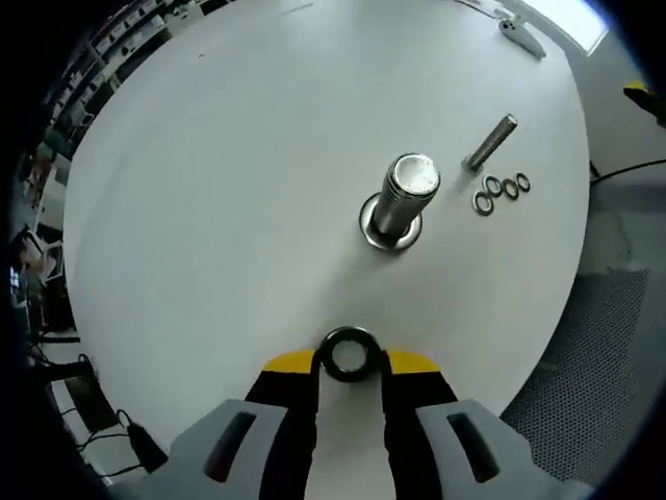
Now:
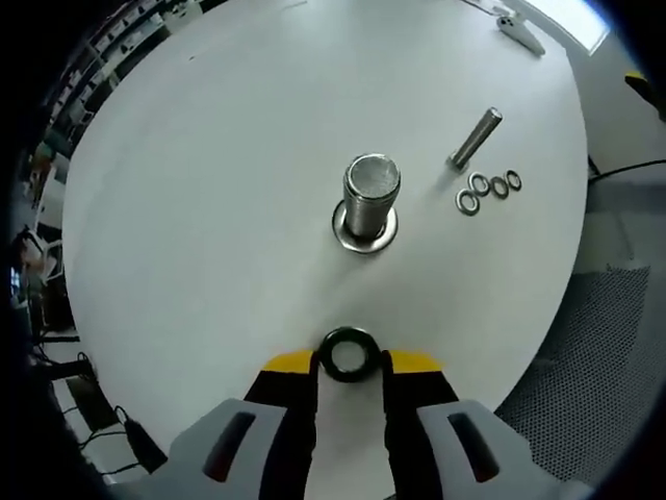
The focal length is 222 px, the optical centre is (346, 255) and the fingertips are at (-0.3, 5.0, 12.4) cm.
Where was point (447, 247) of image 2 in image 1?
[464, 246]
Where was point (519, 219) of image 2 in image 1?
[528, 220]
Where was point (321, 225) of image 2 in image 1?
[342, 224]
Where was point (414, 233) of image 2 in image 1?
[432, 233]
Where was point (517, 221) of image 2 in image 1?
[526, 222]
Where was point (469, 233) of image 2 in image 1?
[482, 234]
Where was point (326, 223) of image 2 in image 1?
[349, 222]
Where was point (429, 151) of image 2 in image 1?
[446, 153]
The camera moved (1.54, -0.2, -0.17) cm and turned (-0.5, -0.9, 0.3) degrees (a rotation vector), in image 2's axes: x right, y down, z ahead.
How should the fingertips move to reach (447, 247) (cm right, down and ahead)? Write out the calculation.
Match in image 1: (464, 246)
Lens distortion: too large to triangulate
Estimated depth ≈ 13.3 cm
Right of the camera ≈ 6.6 cm
Down from the camera ≈ -0.5 cm
From the fingertips = (right, down, depth) - fingertips = (6.6, -0.5, 13.3) - (-0.3, 5.0, 12.4) = (6.9, -5.5, 0.9) cm
Between the fingers? no
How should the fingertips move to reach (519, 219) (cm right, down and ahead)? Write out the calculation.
Match in image 1: (528, 220)
Lens distortion: too large to triangulate
Estimated depth ≈ 13.4 cm
Right of the camera ≈ 13.8 cm
Down from the camera ≈ -2.9 cm
From the fingertips = (right, down, depth) - fingertips = (13.8, -2.9, 13.4) - (-0.3, 5.0, 12.4) = (14.1, -7.9, 1.0) cm
Between the fingers? no
